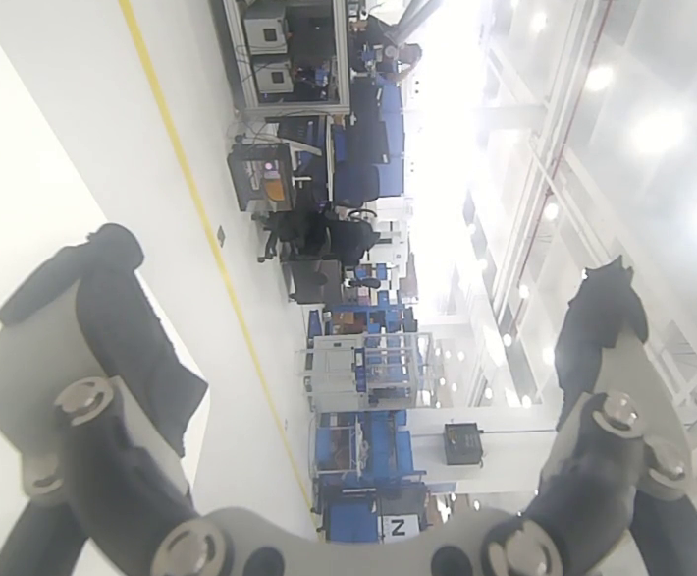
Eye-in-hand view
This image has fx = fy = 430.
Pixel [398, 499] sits 5.87 meters from the camera.
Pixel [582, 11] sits 4.93 meters from the camera.
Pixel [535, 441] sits 6.23 meters from the camera.
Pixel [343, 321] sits 6.14 meters from the camera.
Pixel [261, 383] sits 3.75 meters from the camera.
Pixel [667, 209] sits 4.68 meters from the camera.
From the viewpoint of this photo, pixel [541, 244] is 6.81 meters away.
